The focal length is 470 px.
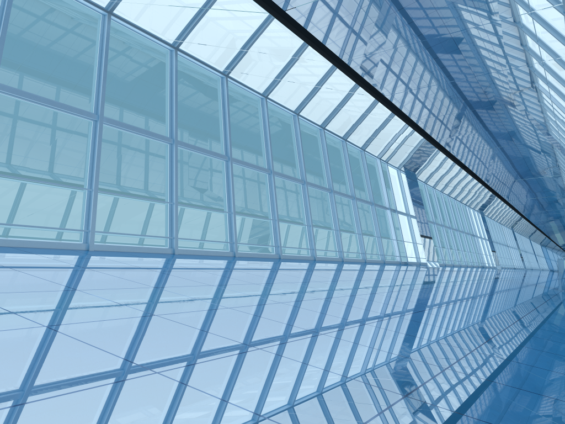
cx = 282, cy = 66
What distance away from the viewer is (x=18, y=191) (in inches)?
2117

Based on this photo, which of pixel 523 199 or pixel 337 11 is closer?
pixel 337 11

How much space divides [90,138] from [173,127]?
1924 inches

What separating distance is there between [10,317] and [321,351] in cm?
212

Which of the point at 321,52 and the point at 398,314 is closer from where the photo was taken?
the point at 398,314

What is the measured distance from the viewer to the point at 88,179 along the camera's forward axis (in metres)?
8.15

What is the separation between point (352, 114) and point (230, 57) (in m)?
4.06

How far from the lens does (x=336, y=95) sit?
419 inches

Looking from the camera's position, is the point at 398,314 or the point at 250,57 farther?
the point at 250,57

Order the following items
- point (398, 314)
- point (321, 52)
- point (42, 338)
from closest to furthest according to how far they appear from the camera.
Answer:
point (42, 338)
point (398, 314)
point (321, 52)

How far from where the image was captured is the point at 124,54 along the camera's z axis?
57.2 meters

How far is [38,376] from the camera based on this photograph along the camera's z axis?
215 centimetres

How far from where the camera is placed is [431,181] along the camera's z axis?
25.9 m

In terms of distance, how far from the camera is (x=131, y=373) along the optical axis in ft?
7.76

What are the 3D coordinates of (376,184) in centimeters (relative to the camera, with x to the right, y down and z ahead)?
(803, 1004, 3985)

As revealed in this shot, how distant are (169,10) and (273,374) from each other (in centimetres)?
627

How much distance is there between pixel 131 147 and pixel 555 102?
48769mm

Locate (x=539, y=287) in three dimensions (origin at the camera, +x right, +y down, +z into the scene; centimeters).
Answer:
(948, 816, 1721)

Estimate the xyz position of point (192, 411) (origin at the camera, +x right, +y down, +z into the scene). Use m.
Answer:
(-0.39, 1.49, 2.02)

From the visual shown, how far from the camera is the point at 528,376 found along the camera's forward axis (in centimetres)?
352

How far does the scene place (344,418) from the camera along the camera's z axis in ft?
7.19

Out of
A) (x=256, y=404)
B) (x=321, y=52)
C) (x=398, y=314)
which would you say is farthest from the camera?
(x=321, y=52)

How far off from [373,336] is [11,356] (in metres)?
2.98
